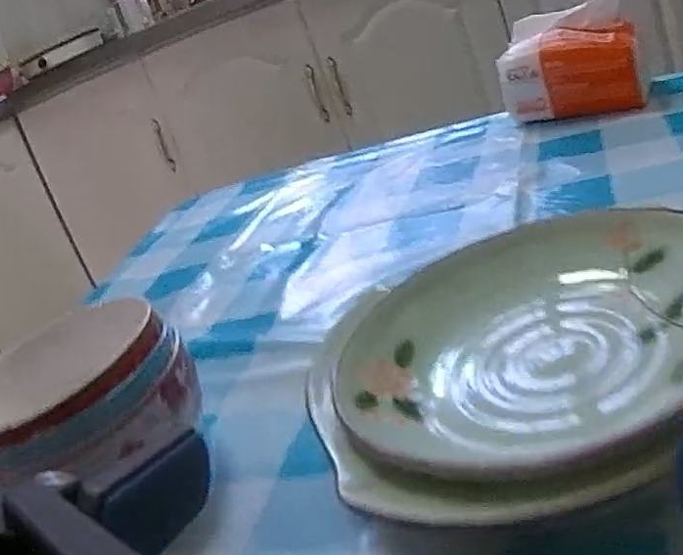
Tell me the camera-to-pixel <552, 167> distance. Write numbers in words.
Fifty centimetres
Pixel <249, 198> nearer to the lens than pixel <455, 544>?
No
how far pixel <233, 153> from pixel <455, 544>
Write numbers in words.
One hundred thirty-eight centimetres
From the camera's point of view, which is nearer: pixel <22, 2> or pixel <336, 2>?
Pixel <336, 2>
